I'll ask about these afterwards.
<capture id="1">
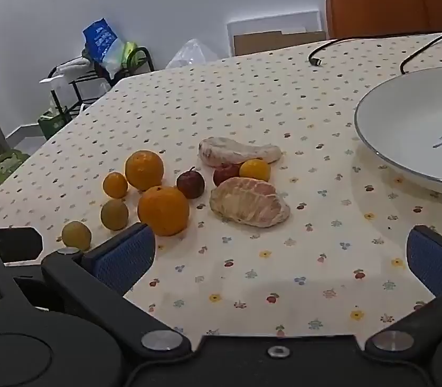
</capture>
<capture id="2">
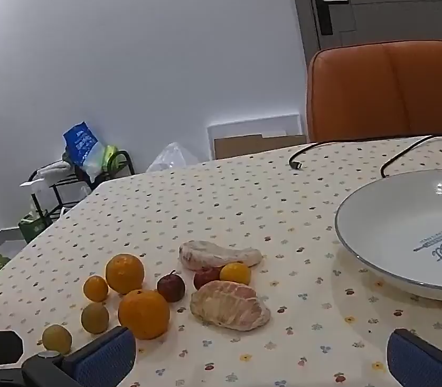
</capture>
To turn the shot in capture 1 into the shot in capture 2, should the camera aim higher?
Yes
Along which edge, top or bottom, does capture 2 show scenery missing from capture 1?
Top
